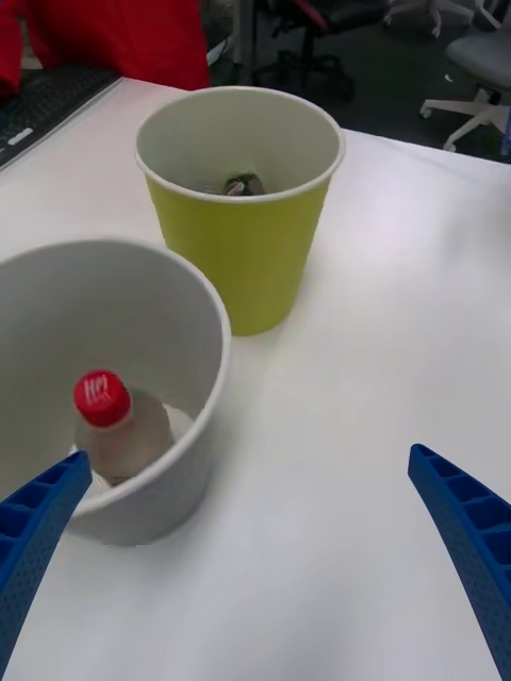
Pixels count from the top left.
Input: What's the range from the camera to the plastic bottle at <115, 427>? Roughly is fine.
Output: 30 cm
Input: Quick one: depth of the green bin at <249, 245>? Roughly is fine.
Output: 40 cm
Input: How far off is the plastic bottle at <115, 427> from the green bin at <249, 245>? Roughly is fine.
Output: 21 cm
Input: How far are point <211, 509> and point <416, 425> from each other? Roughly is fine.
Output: 25 cm
